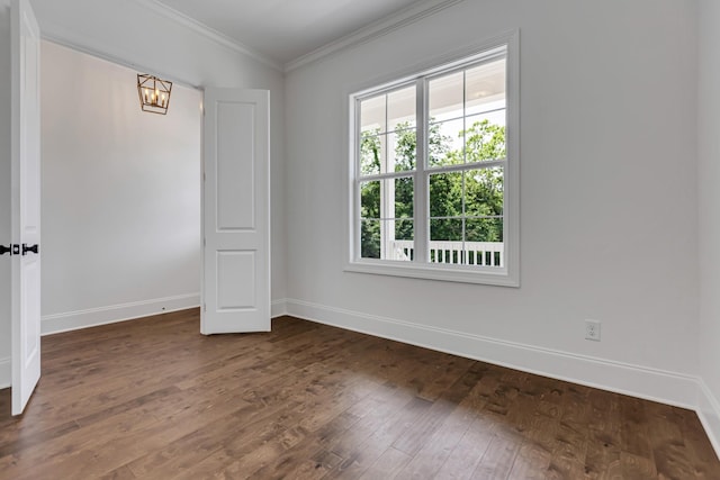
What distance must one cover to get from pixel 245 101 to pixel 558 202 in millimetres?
2913

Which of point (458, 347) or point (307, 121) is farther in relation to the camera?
point (307, 121)

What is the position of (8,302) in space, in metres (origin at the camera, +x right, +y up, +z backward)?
(-2.28, -0.41, -2.33)

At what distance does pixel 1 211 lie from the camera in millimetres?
2287

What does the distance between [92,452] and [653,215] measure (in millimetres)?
3194

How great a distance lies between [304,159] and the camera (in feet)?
13.3

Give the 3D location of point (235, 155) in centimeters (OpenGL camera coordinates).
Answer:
(-121, 82, -351)

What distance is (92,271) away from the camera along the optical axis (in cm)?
393

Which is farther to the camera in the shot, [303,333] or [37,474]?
[303,333]

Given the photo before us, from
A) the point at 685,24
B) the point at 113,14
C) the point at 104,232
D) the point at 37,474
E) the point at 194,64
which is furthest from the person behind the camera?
the point at 104,232

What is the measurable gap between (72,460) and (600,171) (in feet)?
10.5

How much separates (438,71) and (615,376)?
262 cm

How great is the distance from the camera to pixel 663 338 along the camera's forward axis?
2119 mm

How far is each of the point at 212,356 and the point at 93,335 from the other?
5.00 feet

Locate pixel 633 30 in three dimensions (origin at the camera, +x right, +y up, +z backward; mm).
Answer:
(1666, 1273, -2186)

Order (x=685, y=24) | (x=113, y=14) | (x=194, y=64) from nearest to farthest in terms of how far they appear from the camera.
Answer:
(x=685, y=24) < (x=113, y=14) < (x=194, y=64)

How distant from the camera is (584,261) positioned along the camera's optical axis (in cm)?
237

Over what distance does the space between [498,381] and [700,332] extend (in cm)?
113

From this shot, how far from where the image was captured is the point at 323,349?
3.05m

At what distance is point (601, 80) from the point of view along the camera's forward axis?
2.29 m

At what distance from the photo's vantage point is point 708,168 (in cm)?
186

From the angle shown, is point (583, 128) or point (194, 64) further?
point (194, 64)

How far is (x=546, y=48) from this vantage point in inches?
97.9
